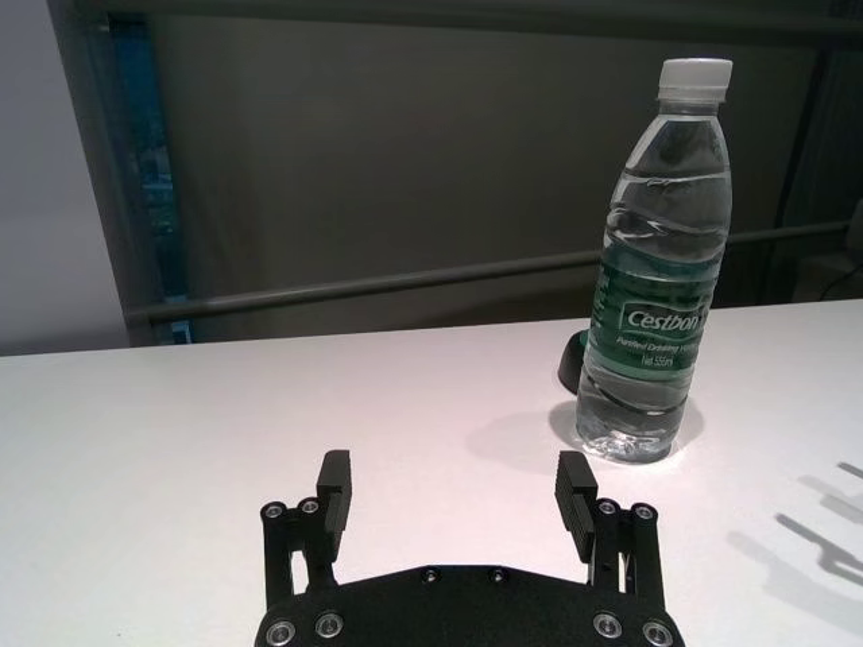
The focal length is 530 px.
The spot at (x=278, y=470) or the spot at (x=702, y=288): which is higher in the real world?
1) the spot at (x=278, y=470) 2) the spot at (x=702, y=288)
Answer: 2
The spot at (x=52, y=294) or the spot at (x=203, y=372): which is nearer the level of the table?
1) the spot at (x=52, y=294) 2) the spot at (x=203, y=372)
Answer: 2
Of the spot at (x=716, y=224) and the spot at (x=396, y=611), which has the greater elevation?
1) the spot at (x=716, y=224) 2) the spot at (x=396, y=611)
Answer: 1
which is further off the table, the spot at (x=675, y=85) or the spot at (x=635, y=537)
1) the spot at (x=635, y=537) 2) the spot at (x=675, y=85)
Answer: 2
